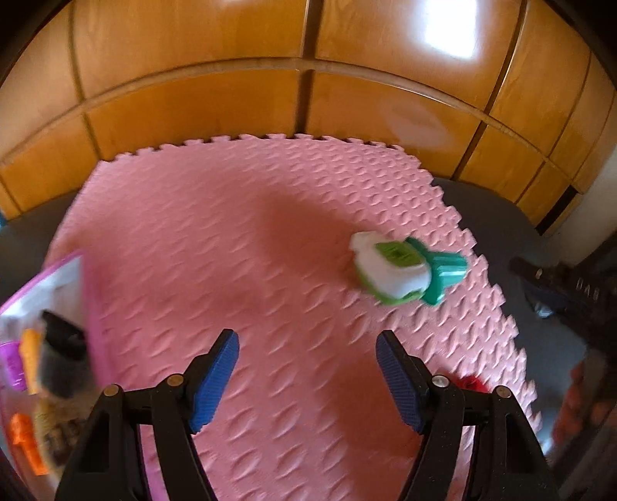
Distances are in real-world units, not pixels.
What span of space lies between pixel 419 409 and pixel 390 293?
0.107 m

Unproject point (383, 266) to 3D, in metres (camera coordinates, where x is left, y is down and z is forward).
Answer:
(-0.055, -0.002, 0.167)

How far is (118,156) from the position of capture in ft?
0.922

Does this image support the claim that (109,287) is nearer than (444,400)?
No

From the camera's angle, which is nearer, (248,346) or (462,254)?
(248,346)

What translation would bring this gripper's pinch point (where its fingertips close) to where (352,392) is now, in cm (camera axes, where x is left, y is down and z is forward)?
(-3.4, 5.6, 2.6)

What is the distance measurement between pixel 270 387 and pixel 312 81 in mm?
388

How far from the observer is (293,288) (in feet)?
0.649

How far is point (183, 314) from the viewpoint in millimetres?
170

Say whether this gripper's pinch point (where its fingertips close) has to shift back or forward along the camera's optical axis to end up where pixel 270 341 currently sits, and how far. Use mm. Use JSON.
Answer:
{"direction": "forward", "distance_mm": 40}

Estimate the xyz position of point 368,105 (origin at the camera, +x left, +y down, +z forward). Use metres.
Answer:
(-0.102, -0.272, 0.315)

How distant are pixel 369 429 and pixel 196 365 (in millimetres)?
134

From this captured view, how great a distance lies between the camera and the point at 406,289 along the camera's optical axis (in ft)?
0.529

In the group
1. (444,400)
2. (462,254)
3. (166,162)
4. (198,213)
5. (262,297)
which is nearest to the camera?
(444,400)

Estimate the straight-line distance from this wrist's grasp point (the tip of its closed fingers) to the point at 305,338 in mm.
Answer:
48

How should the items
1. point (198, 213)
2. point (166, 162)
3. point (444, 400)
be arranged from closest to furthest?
point (444, 400) → point (198, 213) → point (166, 162)

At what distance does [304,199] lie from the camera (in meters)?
0.260

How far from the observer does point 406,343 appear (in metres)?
0.183

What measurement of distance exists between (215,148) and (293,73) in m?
0.163

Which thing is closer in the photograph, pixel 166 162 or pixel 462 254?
pixel 462 254

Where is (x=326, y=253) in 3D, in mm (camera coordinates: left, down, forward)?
(-18, -15, 223)

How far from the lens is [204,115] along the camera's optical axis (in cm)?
28.7

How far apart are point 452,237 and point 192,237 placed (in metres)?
0.307

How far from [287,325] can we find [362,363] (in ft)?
0.215

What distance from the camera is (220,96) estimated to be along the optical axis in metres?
0.269

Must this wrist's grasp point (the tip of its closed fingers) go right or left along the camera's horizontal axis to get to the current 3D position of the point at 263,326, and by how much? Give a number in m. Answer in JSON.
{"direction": "left", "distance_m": 0.033}

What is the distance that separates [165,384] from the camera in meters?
0.066
